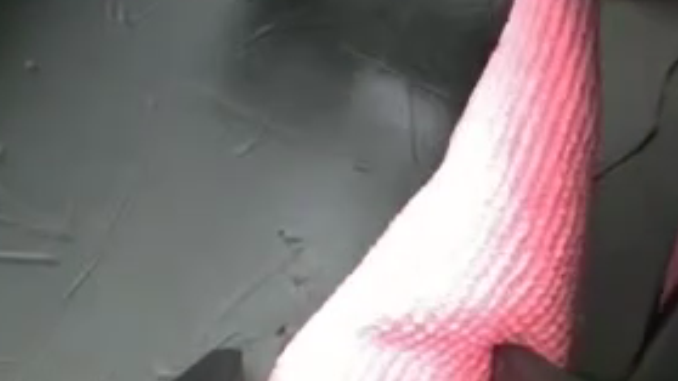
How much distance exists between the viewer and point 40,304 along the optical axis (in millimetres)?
114

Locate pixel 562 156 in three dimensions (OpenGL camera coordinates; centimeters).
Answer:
(3.4, 0.5, -12.2)

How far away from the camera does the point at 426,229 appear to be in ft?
0.393

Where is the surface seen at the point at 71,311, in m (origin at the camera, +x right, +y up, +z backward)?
(-0.040, -0.018, -0.114)

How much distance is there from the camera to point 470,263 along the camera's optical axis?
116mm

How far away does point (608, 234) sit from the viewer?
109 millimetres

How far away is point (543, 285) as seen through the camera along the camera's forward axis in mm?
116

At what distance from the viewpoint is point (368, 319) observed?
11.2 centimetres

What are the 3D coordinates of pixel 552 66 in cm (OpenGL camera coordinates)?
(3.4, 1.9, -12.9)

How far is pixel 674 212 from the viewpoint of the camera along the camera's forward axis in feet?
0.353

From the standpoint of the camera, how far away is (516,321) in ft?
0.378

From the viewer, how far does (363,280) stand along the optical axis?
0.116 metres
